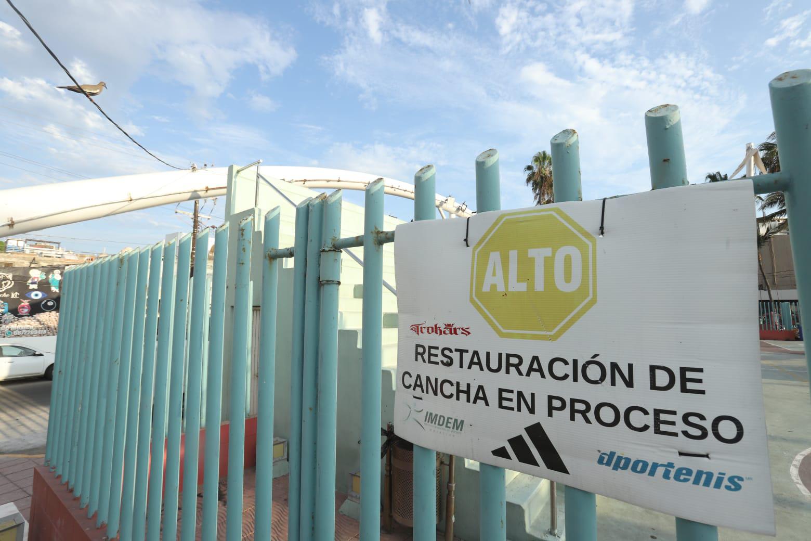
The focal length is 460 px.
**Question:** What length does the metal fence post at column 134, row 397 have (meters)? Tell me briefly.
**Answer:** Best guess, 2.20 metres.

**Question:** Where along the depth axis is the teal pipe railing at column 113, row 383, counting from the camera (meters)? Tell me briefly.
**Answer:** About 3.73 metres from the camera.

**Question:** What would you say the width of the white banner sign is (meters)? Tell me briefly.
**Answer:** Roughly 1.43 metres.

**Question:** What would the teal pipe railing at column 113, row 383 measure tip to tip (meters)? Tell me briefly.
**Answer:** About 2.19 metres.

